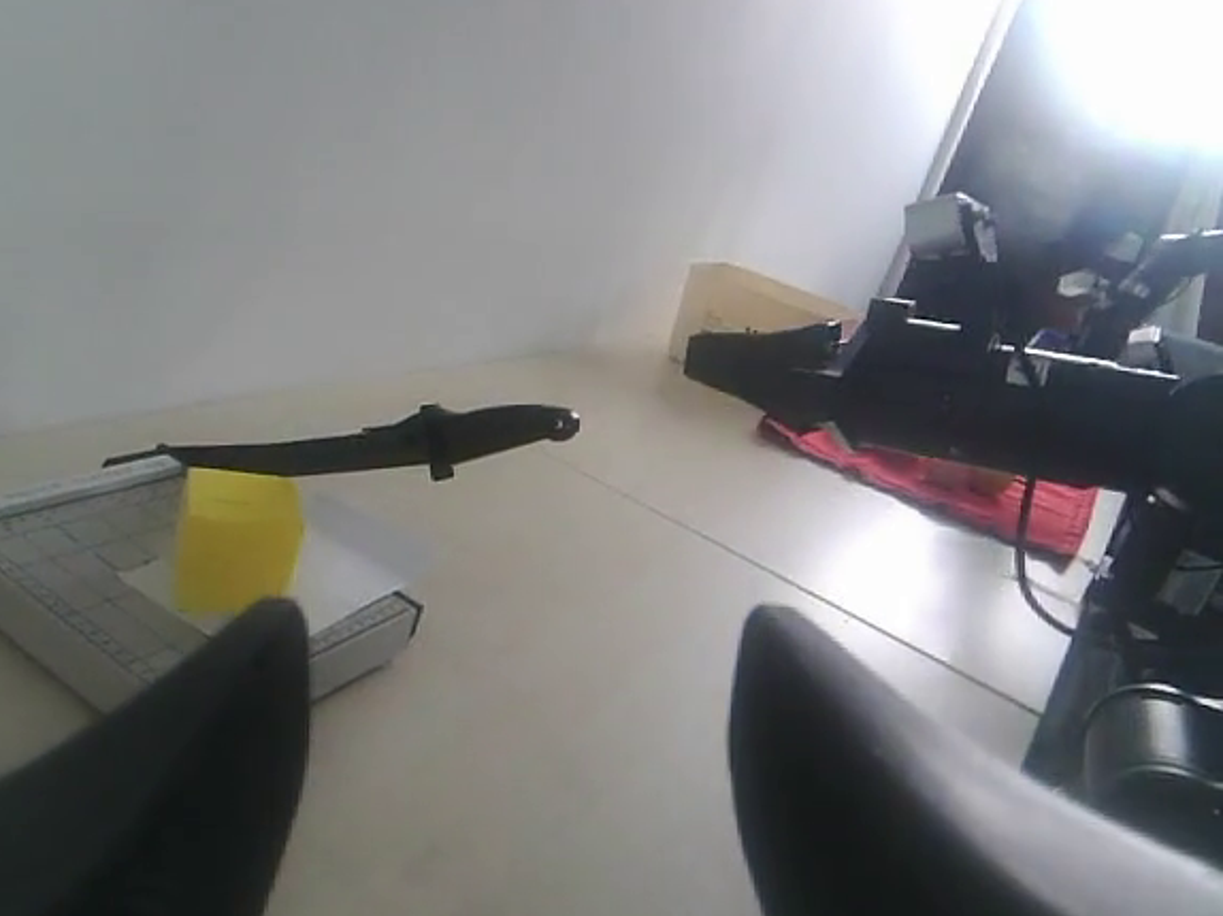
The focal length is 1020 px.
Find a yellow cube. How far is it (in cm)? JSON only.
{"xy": [239, 531], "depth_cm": 56.1}
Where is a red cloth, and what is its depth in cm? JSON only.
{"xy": [1060, 520], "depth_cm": 125.6}
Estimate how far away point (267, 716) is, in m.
0.10
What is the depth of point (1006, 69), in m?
2.26
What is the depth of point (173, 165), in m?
0.78
